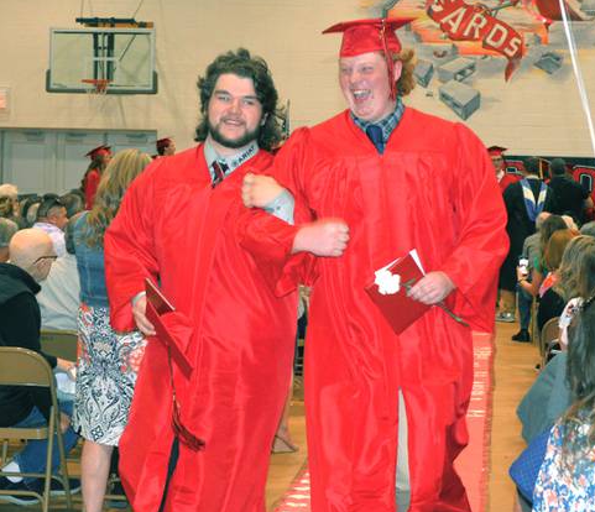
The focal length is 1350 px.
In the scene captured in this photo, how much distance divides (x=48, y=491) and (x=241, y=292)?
1.93 m

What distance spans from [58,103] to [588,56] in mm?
6969

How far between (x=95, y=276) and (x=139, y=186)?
3.51 feet

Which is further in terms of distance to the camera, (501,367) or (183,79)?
(183,79)

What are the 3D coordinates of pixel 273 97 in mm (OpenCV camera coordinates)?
(-72, -492, 4183)

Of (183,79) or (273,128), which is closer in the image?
(273,128)

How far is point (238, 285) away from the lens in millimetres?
3973

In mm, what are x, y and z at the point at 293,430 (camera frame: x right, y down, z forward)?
(-20, 985, 7598)

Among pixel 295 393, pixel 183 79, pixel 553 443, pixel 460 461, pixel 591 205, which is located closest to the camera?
pixel 553 443

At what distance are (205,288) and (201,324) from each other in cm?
11

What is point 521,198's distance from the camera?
1487 cm

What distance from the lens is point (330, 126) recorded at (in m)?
3.95

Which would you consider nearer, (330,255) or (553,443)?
(553,443)

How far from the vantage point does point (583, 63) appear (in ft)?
55.6

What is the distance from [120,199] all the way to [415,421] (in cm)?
186

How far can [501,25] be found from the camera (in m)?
17.4

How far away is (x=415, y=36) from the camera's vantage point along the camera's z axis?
17.5 m

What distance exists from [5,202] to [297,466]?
5.30 m

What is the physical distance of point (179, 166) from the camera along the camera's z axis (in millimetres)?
4192

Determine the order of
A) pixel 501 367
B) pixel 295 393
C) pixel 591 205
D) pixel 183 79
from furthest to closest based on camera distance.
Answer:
pixel 183 79 > pixel 591 205 > pixel 501 367 > pixel 295 393

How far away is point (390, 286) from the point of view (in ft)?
12.0

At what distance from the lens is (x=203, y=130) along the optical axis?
13.8 feet

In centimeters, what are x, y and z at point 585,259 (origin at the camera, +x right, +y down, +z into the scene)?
(98, 1, 456)
